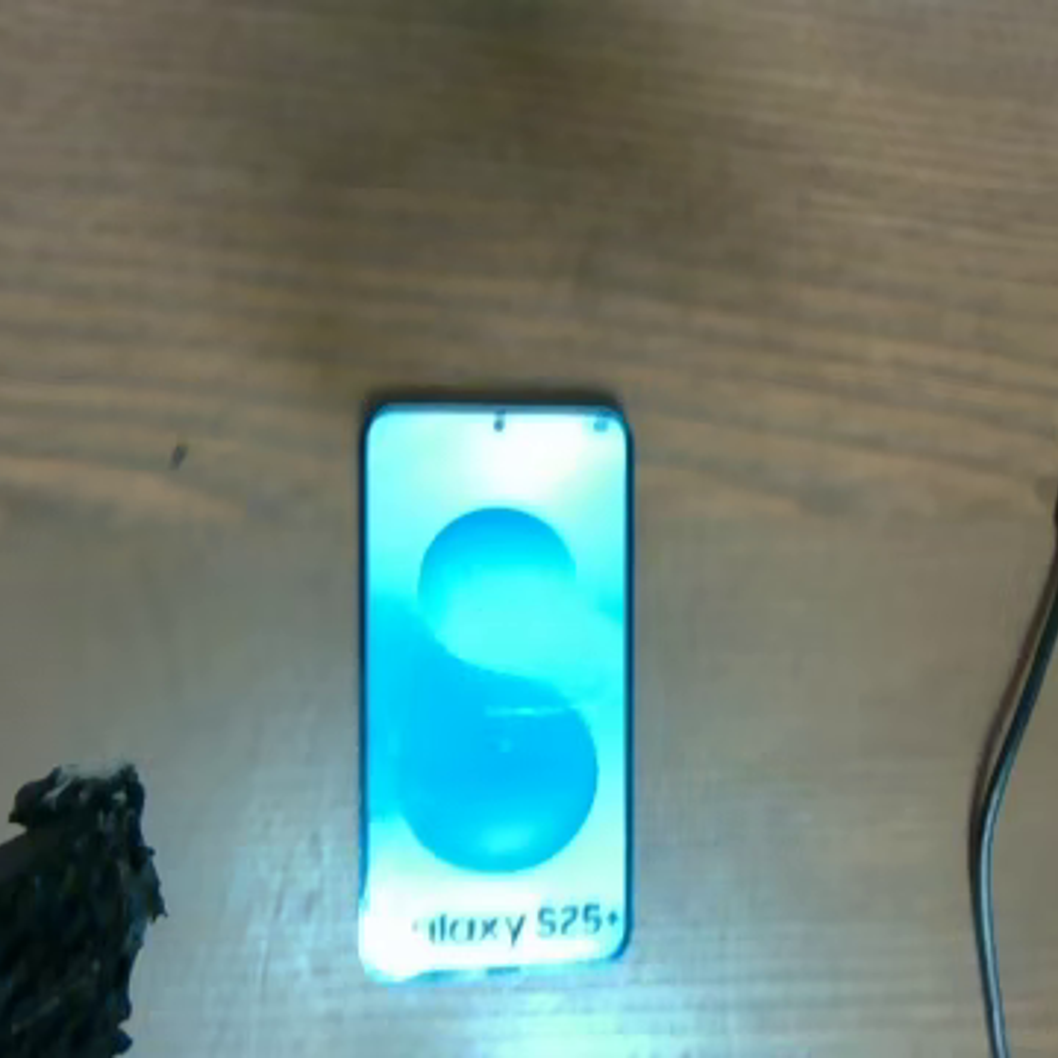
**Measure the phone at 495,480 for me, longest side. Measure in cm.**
16

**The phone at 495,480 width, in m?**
0.07

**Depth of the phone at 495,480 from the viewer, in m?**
0.26

